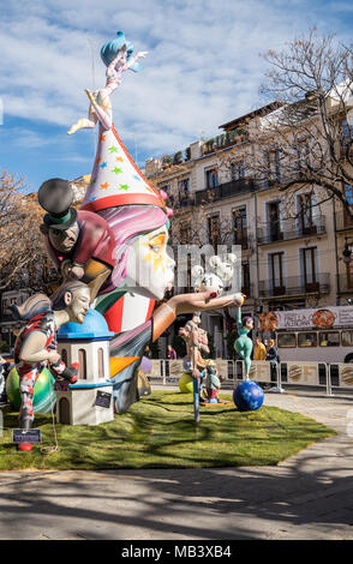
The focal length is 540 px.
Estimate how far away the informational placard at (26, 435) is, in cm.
714.8
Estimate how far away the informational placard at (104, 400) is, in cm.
862.5
